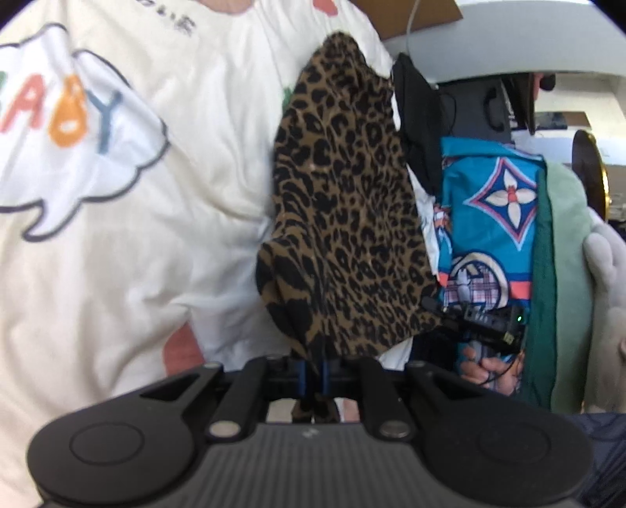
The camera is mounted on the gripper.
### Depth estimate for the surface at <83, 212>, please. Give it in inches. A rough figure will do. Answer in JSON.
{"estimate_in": 5}

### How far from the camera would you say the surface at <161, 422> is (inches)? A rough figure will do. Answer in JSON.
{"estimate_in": 2}

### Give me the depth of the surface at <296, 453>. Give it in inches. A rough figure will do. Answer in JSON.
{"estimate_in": 2}

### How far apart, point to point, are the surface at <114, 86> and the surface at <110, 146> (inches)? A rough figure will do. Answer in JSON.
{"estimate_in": 2}

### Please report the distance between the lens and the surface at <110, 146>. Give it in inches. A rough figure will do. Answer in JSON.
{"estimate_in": 5}

